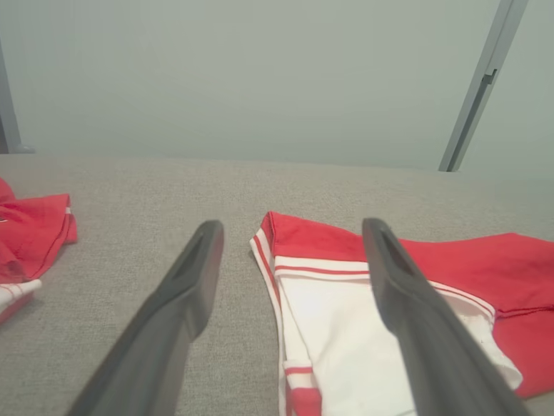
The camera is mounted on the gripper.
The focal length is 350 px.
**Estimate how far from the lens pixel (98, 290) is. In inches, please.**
9.7 inches or so.

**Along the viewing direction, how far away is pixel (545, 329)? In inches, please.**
Pixel (545, 329) sits about 9.8 inches away.

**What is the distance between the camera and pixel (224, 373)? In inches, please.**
Maybe 8.1 inches.

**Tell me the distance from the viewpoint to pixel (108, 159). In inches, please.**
17.6 inches or so.

